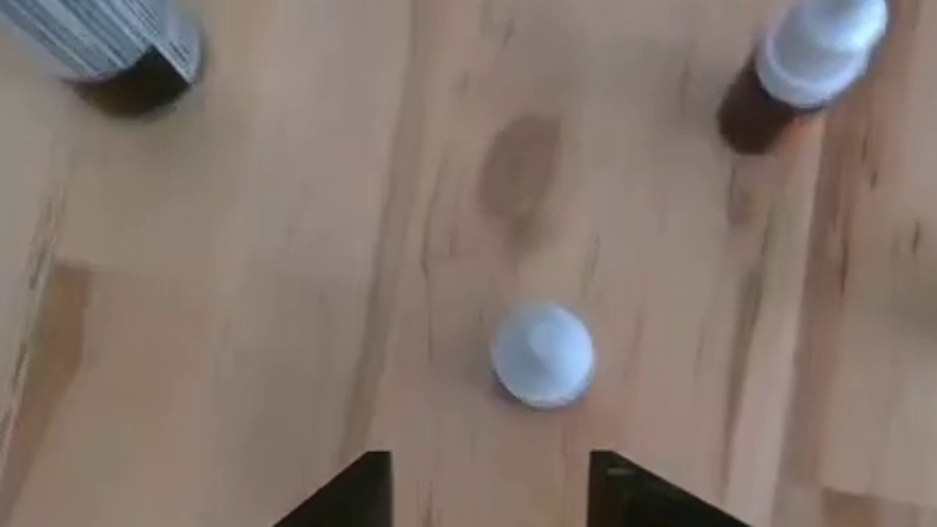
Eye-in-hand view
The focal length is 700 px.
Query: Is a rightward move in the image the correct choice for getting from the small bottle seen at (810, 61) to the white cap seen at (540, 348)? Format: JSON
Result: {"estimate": "no"}
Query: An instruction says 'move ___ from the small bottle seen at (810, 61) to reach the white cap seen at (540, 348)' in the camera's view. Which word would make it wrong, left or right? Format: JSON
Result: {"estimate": "right"}
